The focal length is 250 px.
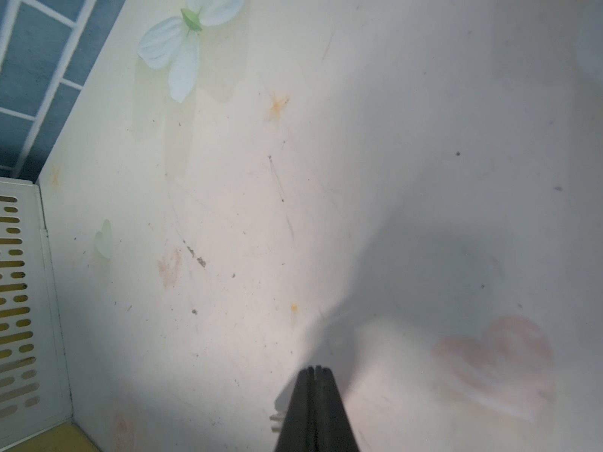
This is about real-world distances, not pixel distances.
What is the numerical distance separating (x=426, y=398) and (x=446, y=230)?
64mm

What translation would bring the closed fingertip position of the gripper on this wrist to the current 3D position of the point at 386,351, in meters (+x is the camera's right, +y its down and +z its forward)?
(0.034, -0.002, 0.015)

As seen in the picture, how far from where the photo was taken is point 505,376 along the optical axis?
87 millimetres

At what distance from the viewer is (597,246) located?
7.7 cm

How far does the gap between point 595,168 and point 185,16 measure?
0.805ft

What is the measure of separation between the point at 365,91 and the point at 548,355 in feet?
0.39

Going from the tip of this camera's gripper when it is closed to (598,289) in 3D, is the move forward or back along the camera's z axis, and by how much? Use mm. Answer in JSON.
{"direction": "back", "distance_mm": 18}

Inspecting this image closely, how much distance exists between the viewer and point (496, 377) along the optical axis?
0.289ft

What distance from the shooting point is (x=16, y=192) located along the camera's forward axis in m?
0.31

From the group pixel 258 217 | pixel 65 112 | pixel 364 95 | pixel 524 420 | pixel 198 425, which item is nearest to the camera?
pixel 524 420

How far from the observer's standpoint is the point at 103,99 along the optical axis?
0.834ft

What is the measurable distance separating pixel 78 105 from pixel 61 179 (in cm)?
8.1

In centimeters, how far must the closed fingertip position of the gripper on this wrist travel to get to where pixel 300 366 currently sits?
4.0

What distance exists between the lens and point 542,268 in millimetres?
83

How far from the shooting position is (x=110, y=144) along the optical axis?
244 millimetres

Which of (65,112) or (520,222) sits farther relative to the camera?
(65,112)

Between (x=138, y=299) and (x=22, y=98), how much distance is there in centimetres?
26.6

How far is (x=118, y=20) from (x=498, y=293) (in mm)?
348

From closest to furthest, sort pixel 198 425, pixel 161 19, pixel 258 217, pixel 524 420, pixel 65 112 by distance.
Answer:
1. pixel 524 420
2. pixel 258 217
3. pixel 198 425
4. pixel 161 19
5. pixel 65 112

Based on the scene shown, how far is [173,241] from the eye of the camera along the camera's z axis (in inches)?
7.47

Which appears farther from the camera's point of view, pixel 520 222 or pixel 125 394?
pixel 125 394

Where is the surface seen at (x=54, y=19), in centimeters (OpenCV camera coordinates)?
(-22.8, -17.8, 24.9)

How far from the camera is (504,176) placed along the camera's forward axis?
0.296 feet

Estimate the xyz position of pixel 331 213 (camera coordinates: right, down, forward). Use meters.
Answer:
(0.015, -0.006, 0.125)

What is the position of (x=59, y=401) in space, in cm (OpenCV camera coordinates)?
(-24.8, 16.7, 26.3)

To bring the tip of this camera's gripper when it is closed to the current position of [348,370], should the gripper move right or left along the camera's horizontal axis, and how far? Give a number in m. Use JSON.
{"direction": "right", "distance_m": 0.018}
